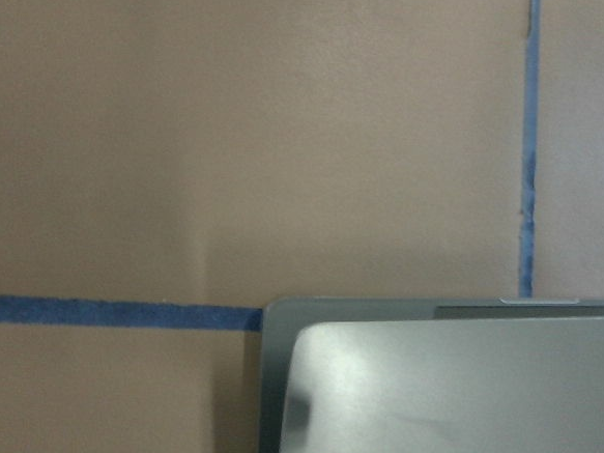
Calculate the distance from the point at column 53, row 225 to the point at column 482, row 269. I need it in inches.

7.9 in

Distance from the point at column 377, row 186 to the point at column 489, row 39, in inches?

4.3 in

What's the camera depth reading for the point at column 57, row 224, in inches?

7.3 in

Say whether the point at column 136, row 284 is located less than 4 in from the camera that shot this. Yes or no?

no

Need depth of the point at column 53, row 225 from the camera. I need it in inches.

7.2 in

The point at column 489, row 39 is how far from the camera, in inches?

10.2 in

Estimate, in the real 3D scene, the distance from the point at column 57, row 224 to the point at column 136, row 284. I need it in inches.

1.4 in

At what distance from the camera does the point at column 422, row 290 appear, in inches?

9.3 in

